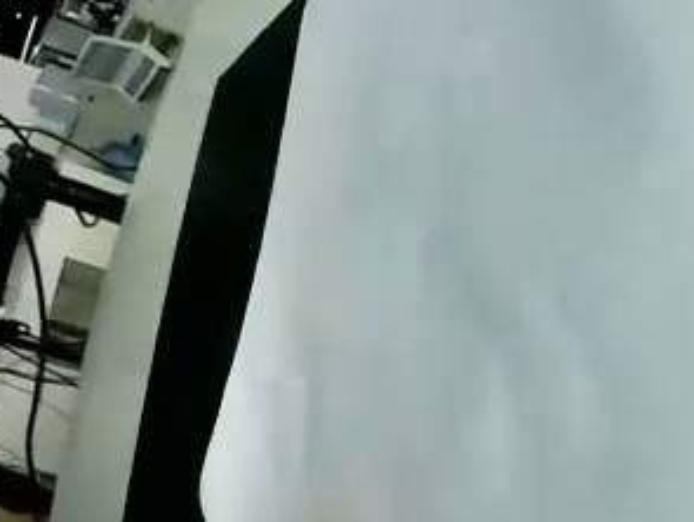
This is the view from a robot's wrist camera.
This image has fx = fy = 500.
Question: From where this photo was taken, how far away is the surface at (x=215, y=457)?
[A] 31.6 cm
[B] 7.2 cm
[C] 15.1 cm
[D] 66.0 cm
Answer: [C] 15.1 cm

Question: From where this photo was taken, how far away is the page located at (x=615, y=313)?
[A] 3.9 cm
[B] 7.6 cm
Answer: [B] 7.6 cm

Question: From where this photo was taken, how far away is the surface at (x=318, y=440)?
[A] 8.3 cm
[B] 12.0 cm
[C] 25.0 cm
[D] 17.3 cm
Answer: [B] 12.0 cm

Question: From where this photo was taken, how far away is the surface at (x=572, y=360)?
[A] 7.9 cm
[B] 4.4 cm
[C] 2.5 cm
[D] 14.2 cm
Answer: [A] 7.9 cm

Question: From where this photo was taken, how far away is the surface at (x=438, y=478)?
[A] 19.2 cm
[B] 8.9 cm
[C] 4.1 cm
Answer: [B] 8.9 cm

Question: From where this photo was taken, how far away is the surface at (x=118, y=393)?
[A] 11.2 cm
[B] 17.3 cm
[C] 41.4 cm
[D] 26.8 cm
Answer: [D] 26.8 cm

